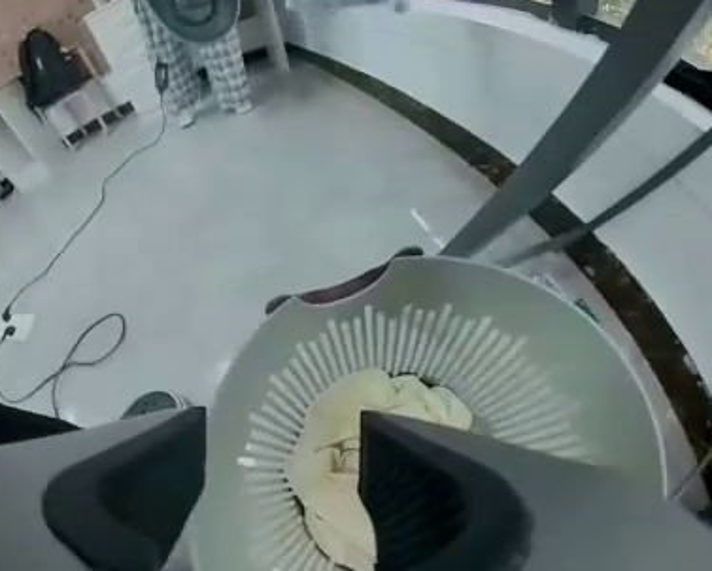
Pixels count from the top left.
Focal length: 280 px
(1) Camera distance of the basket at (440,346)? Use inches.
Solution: 13.8 in
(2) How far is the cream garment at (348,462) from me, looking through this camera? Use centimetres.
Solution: 36.8 cm
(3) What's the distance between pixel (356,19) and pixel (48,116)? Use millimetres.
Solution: 2301 mm
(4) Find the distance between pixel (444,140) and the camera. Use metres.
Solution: 0.852 m
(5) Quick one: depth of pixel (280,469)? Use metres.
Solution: 0.293 m
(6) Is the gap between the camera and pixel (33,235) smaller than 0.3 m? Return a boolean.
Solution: False
